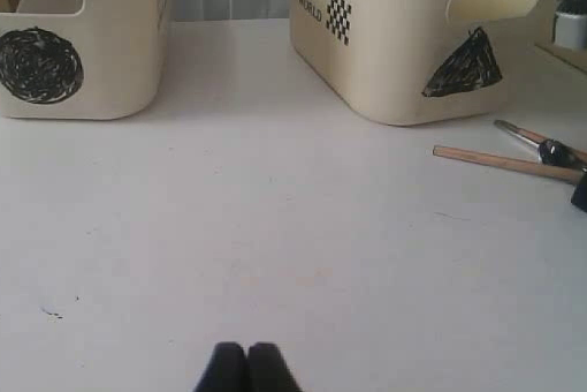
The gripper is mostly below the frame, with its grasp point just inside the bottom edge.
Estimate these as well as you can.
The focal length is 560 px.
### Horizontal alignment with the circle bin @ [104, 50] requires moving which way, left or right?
left

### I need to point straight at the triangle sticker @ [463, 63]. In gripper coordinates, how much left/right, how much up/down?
right by 0.175 meters, then up by 0.038 meters

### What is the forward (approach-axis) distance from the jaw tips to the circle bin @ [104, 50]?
0.357 meters

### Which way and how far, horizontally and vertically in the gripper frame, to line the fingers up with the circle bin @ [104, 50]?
left by 0.105 meters, then up by 0.050 meters

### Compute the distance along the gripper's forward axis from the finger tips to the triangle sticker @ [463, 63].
0.367 meters

